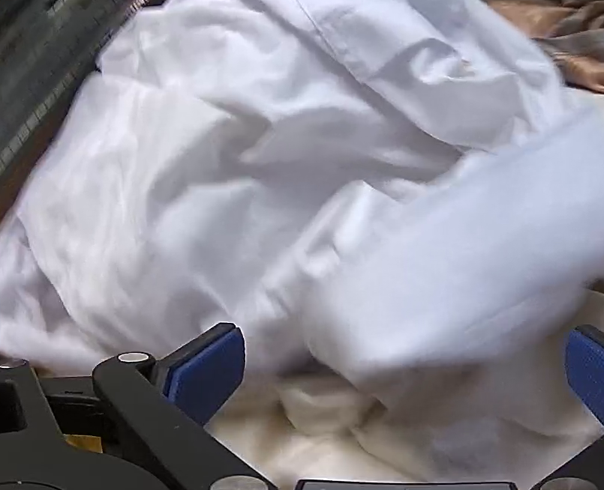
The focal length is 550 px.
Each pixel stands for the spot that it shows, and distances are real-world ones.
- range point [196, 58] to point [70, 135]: 131 millimetres
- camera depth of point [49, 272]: 337 millimetres
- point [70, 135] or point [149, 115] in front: Point [149, 115]
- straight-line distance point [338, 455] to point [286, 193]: 131 millimetres
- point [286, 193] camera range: 278 millimetres
